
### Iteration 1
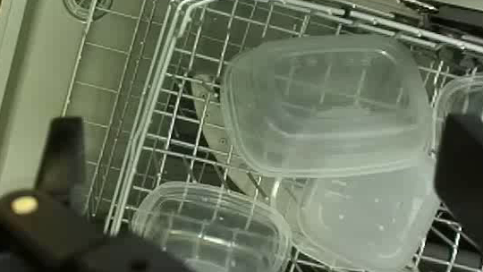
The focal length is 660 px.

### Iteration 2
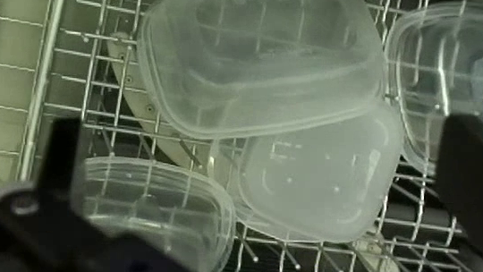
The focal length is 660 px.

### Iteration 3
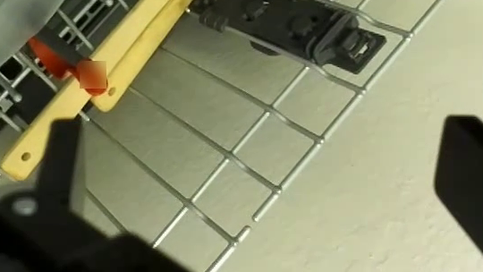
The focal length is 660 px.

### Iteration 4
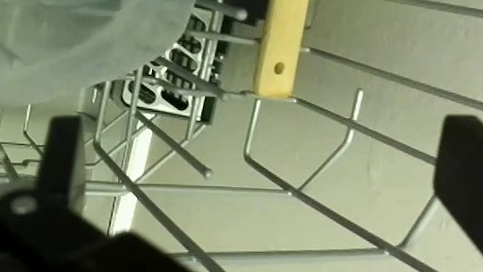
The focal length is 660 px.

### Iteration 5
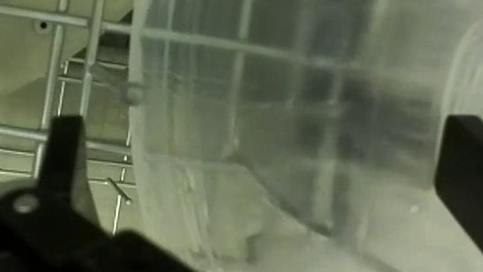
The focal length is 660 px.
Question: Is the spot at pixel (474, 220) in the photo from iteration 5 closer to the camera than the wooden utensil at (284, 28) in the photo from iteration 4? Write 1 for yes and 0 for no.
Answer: 1

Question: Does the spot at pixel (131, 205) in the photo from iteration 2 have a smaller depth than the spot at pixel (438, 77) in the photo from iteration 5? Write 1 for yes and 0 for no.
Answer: 0

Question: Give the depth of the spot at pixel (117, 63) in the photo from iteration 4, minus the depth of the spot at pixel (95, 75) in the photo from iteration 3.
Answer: -4.1 in

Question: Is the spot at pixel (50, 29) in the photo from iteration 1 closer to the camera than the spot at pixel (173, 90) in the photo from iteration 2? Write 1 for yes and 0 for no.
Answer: 0

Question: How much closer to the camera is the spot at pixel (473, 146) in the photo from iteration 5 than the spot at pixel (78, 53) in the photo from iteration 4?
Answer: 4.1 in

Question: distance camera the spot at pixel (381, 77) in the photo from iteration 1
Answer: 27.7 in

